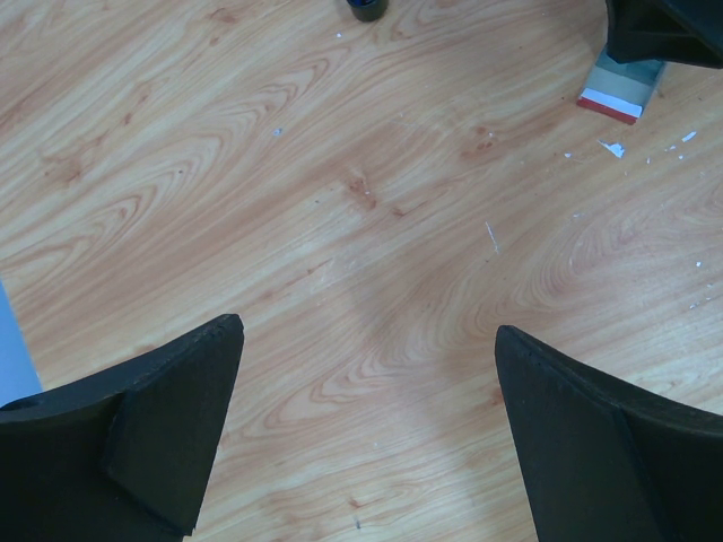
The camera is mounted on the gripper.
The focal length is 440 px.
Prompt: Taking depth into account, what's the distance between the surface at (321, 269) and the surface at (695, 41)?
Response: 0.246 metres

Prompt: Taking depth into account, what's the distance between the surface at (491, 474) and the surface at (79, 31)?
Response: 0.482 metres

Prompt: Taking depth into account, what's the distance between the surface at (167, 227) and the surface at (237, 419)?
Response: 0.161 metres

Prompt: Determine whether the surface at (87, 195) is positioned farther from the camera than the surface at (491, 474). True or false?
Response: true

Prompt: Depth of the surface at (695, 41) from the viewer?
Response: Depth: 0.209 metres.

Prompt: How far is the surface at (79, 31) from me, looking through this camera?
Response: Maybe 0.374 metres.

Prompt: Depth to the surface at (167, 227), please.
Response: Around 0.351 metres.

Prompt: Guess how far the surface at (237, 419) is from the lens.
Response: Maybe 0.333 metres.

